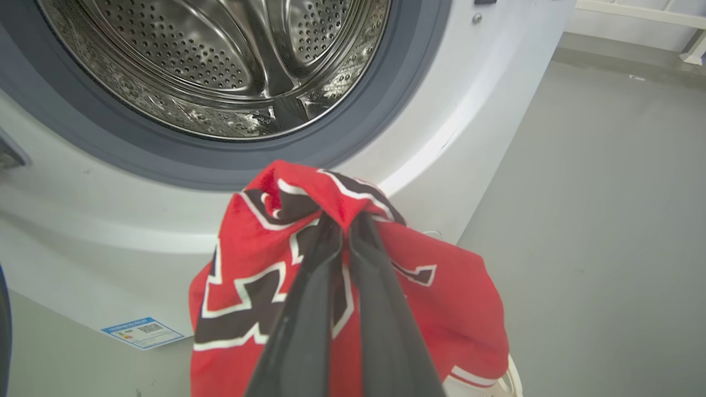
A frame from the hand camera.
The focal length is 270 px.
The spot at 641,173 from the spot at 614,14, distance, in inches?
42.5 in
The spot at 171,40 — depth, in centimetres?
50.6 cm
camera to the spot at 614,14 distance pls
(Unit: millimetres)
1252 mm
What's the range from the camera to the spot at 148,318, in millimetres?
379 mm
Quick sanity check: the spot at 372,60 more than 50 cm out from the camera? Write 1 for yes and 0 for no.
0
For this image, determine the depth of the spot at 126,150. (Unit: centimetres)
22.8 cm
